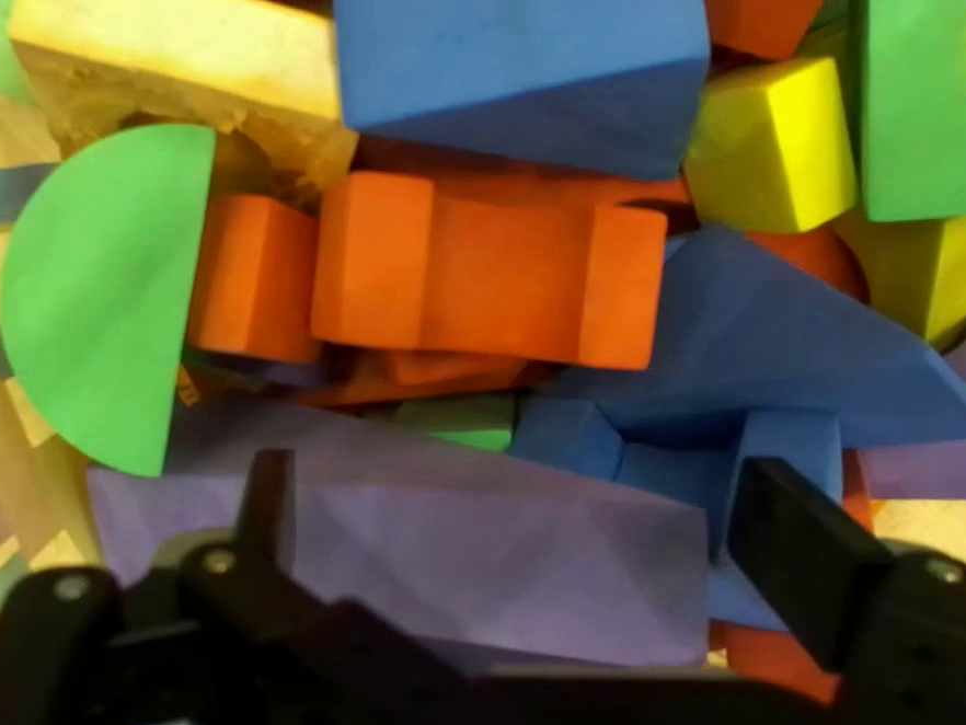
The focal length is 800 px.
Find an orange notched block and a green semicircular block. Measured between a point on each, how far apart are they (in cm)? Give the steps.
Orange notched block: at (501, 285), depth ≈ 18.0 cm
Green semicircular block: at (105, 295), depth ≈ 17.4 cm
Offset in the image plane ≈ 8.7 cm
Depth offset = 18.0 − 17.4 = 0.6 cm
Total distance = √(offset in the image plane² + depth offset²) = √(8.7² + 0.6²) = 8.7 cm
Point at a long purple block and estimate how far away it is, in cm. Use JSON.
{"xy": [501, 559], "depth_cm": 17.6}
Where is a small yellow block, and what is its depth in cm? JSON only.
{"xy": [774, 142], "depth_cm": 18.7}
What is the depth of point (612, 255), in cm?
18.4
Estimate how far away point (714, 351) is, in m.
0.197
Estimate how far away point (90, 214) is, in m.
0.173
